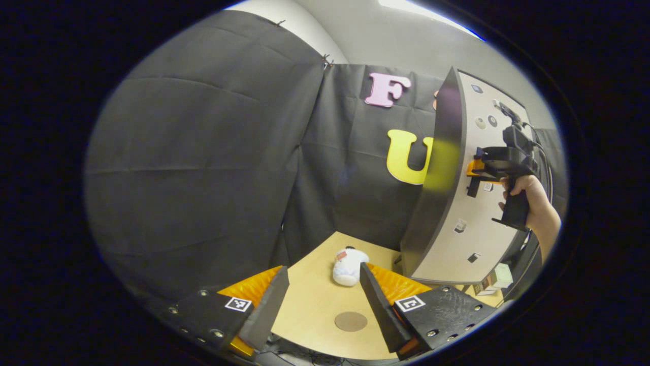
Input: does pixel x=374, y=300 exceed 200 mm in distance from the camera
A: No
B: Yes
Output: A: No
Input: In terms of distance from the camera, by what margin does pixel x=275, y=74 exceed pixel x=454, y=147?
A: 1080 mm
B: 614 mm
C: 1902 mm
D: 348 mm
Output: D: 348 mm
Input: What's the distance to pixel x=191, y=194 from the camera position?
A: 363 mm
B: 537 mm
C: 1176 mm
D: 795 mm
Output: B: 537 mm
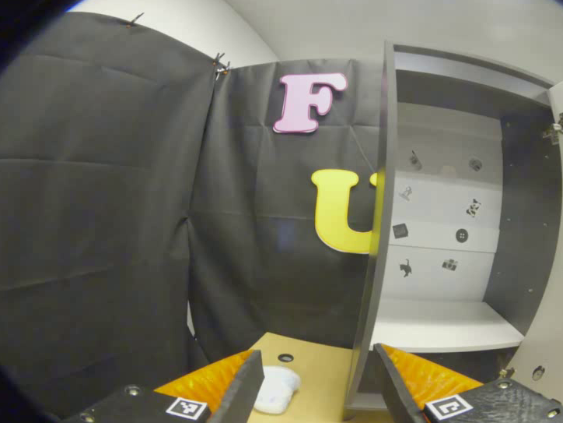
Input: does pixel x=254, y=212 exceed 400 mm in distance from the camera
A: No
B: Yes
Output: B: Yes
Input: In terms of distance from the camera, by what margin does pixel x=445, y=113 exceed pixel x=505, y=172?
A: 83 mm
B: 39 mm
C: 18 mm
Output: A: 83 mm
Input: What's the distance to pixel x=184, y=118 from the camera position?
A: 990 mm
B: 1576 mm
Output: A: 990 mm
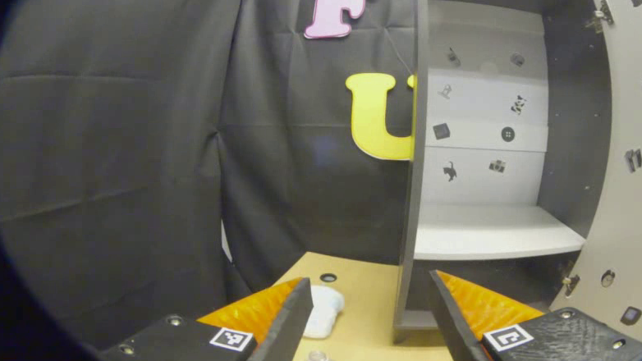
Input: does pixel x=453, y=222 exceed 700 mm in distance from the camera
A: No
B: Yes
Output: A: No
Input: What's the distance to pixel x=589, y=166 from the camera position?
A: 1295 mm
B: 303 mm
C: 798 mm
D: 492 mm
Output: B: 303 mm
